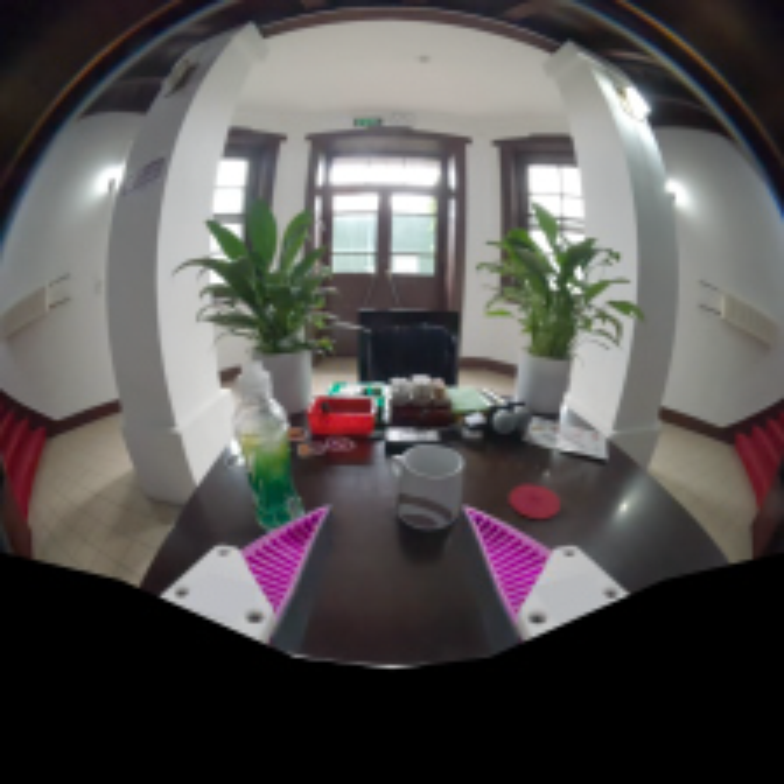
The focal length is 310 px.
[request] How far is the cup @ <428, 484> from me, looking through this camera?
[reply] 370 mm.
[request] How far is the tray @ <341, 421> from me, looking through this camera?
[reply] 624 mm.
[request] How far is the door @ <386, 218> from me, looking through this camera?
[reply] 3324 mm.
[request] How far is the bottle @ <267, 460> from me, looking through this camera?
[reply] 323 mm.
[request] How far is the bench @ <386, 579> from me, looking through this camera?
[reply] 309 mm.
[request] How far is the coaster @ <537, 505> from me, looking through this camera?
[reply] 422 mm.
